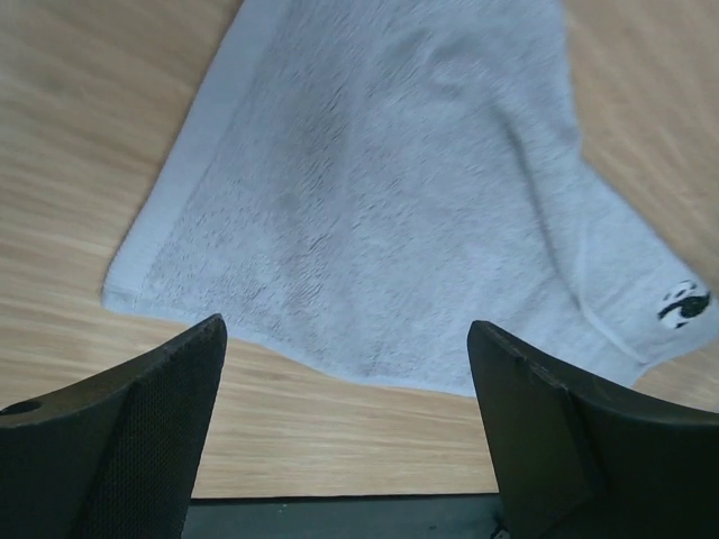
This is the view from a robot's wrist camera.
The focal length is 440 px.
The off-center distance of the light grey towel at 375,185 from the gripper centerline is 11 mm right.
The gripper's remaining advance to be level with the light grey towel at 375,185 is 88 mm.
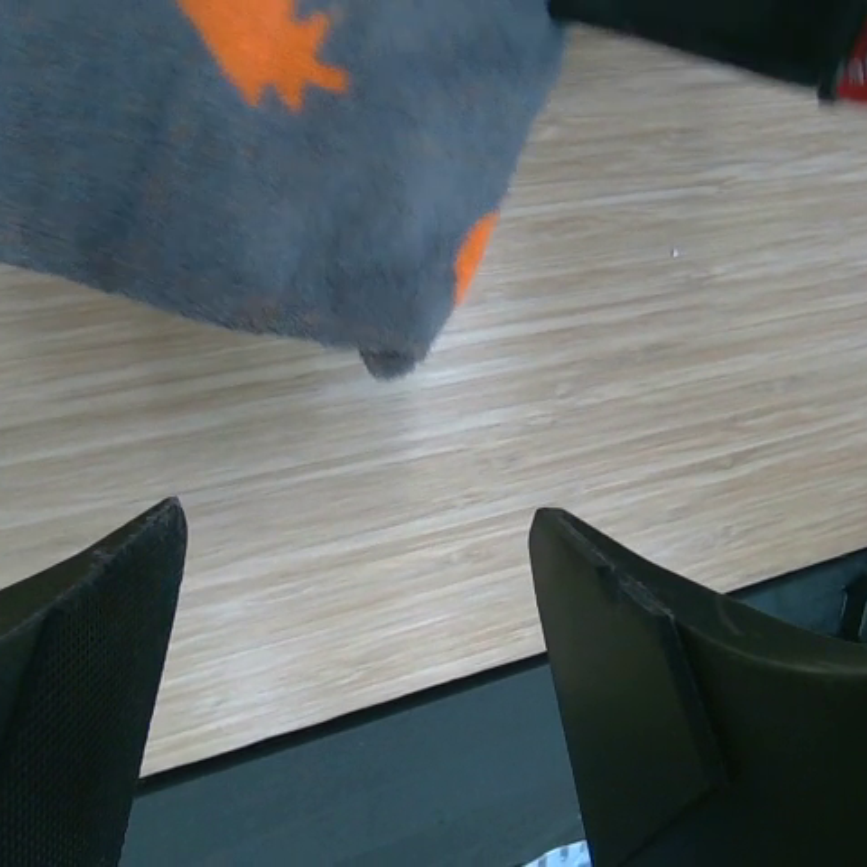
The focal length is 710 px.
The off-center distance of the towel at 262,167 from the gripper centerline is 23 mm left.
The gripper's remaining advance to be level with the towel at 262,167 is 69 mm.
